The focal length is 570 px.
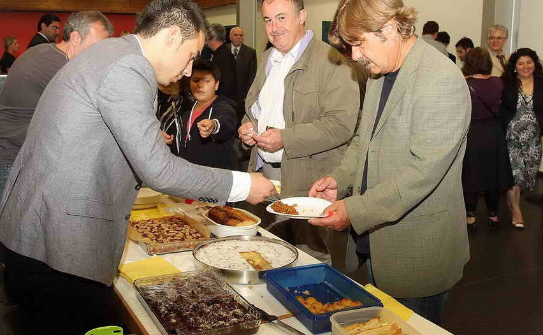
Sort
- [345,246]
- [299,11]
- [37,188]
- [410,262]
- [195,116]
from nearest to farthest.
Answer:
[37,188]
[410,262]
[299,11]
[195,116]
[345,246]

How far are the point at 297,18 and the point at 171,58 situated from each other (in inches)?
52.0

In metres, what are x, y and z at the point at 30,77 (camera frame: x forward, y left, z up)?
(3.12, 1.31, 0.49)

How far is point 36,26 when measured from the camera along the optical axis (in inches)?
480

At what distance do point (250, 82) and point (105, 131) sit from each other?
5.93m

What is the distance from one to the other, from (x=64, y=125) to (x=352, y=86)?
1.56 metres

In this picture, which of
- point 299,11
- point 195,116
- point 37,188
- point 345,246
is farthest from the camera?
point 345,246

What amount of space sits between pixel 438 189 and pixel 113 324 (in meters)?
1.12

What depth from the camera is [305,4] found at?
33.8ft

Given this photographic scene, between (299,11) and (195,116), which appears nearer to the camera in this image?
(299,11)

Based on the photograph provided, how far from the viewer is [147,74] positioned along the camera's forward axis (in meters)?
1.55

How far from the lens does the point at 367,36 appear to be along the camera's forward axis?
1.78 metres

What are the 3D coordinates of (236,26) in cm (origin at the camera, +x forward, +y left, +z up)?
(1032, 63, 257)

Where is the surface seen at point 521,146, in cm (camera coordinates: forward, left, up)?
(495, -220, 18)

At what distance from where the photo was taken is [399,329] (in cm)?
143

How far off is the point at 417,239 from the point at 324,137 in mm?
936

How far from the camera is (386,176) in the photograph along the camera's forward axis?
73.0 inches

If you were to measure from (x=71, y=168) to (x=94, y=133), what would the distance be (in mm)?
112

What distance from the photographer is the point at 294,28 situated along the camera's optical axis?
2.81 m

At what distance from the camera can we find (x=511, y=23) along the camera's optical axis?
655 centimetres

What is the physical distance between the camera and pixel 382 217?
5.89ft

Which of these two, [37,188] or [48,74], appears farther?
[48,74]

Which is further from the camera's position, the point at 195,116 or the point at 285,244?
the point at 195,116
